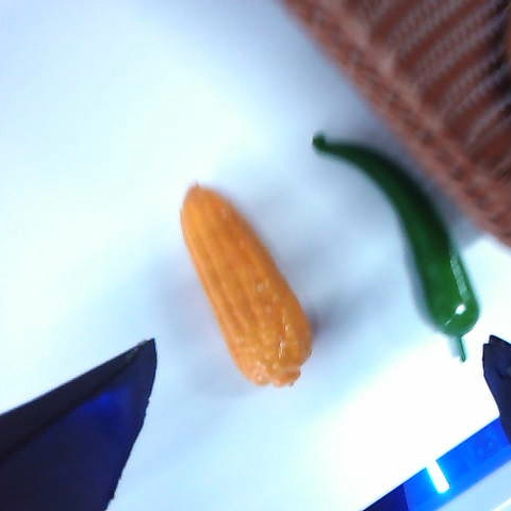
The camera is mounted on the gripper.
**Question:** What's the distance between the gripper's fingertips and the corn near (246, 286)? Use a full sentence.
**Answer:** The straight-line distance between the gripper tips and the corn near (246, 286) is 15.8 cm.

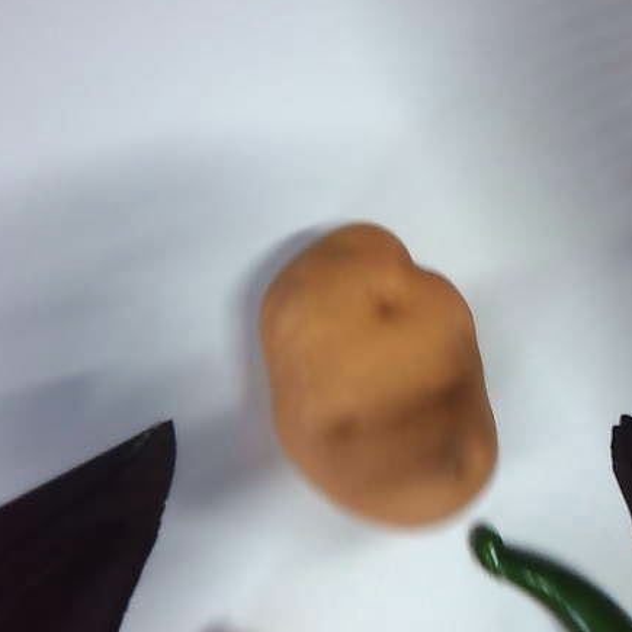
**Question:** What's the distance between the gripper's fingertips and the potato? Use a full sentence.
**Answer:** The straight-line distance between the gripper tips and the potato is 4.7 cm.

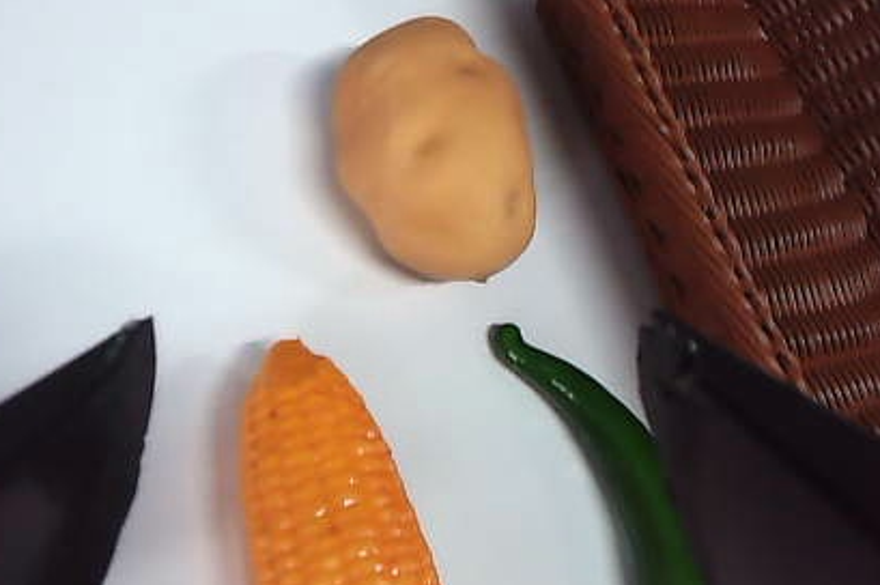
**Question:** What's the distance between the gripper's fingertips and the corn? Use a full sentence.
**Answer:** The straight-line distance between the gripper tips and the corn is 13.6 cm.

